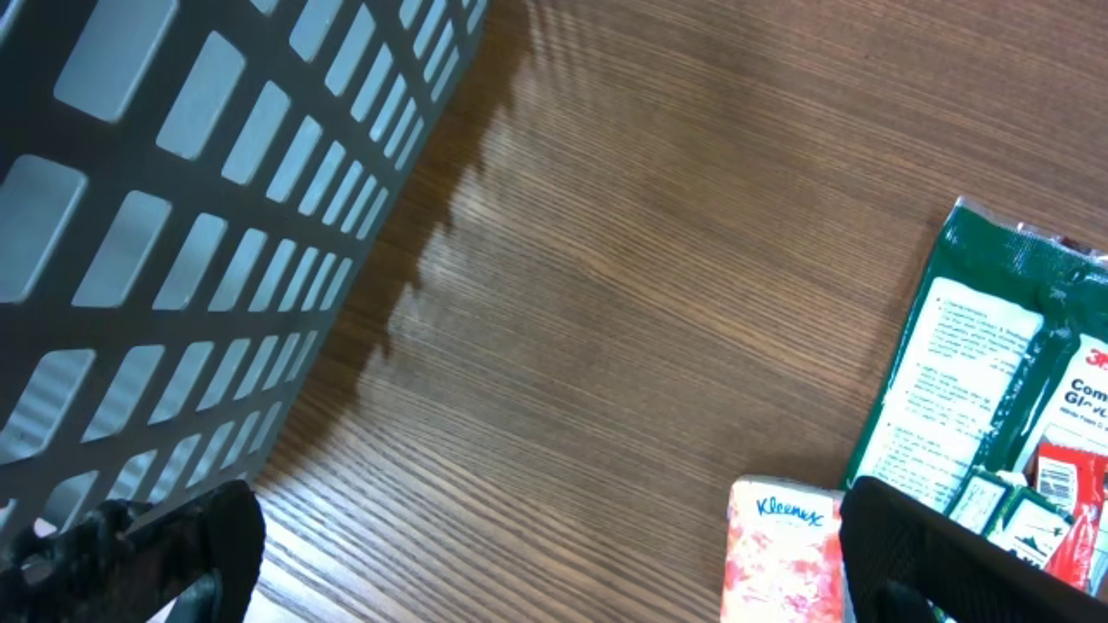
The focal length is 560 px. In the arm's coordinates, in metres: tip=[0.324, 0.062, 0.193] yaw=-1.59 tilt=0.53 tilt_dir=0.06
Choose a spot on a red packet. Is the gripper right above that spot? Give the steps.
Red packet: at (1070, 468)
Going straight down, the gripper lands at: (570, 405)
Offset right in the image ≈ 0.241 m
Offset up in the image ≈ -0.024 m
Image right, in the arm's axes = (cos(yaw), sin(yaw)) = (cos(-1.59), sin(-1.59)) = (-0.019, -1.000)
Image up, in the arm's axes = (-sin(yaw), cos(yaw)) = (1.000, -0.019)
Move = offset right × image right + offset up × image up = 0.241 × (-0.019, -1.000) + (-0.024) × (1.000, -0.019) = (-0.029, -0.241) m
Goal = tip + move = (0.324, 0.062) + (-0.029, -0.241) = (0.295, -0.179) m
Distance to move = √((-0.029)² + (-0.241)²) = 0.243 m
Lined up (within 0.02 m)? 0.243 ≥ 0.02, so no
